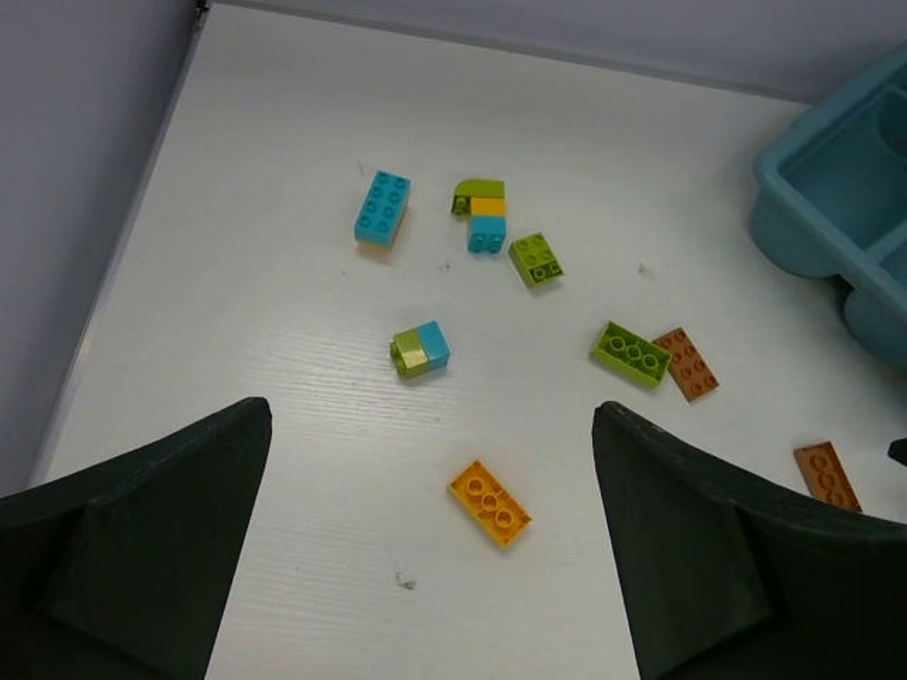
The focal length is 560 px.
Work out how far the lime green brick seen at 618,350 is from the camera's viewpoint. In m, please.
approximately 0.477 m
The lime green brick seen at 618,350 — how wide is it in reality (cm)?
approximately 3.7 cm
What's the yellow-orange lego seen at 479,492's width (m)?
approximately 0.030 m
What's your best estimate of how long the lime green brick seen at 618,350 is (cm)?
approximately 6.5 cm
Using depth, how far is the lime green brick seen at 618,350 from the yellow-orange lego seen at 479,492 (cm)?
approximately 17.2 cm
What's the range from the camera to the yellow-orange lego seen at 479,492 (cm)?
approximately 42.3 cm
